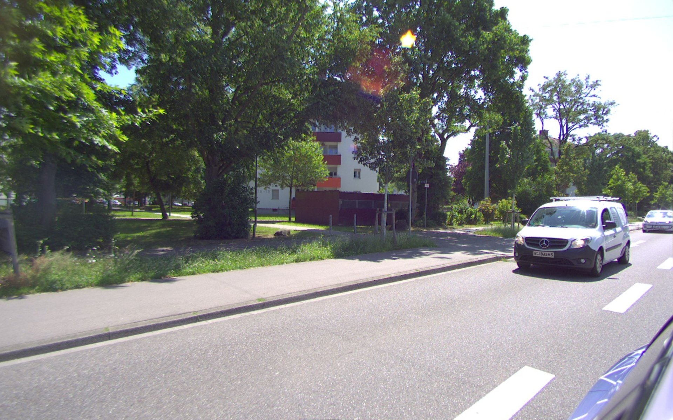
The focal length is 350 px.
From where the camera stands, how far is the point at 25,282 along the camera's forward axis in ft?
18.1

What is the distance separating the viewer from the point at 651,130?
71.6 m

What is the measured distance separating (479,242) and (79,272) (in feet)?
44.5

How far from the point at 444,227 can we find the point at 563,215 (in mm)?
11647

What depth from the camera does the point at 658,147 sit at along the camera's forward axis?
7184 cm

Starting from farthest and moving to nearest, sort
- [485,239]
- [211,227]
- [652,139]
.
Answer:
[652,139]
[485,239]
[211,227]

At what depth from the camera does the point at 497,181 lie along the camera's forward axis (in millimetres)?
40633

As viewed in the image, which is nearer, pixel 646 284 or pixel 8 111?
pixel 8 111

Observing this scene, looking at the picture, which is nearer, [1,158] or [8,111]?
[8,111]

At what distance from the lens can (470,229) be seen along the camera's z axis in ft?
68.4

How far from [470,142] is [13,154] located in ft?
138

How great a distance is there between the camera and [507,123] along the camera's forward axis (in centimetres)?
3656

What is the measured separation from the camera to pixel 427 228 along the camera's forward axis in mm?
20171

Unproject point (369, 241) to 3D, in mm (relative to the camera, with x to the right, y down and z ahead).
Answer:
(1193, 1084, 11018)

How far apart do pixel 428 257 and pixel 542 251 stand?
2.72 m

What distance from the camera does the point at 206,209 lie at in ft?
43.6

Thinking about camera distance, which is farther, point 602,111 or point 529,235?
point 602,111

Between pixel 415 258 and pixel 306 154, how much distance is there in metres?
19.8

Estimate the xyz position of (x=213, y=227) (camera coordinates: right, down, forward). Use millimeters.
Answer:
(-4458, 785, 13134)

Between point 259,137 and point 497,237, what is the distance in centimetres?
1179

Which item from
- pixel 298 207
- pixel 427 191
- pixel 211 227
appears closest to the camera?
pixel 211 227

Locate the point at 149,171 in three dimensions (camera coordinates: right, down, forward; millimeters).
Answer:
(-14564, -2660, 27706)

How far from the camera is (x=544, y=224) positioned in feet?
29.1
